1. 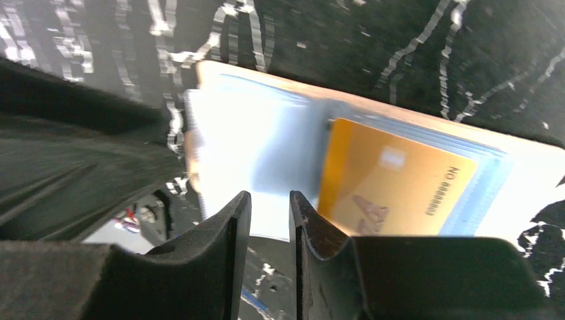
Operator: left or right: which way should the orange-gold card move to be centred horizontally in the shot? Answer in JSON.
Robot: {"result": "left"}
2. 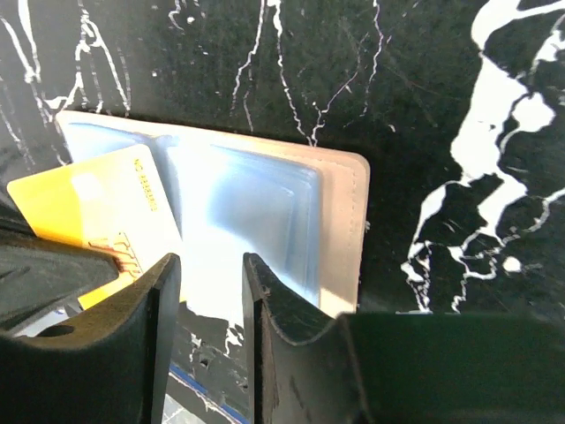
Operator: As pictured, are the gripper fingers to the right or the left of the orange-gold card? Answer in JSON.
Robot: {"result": "right"}
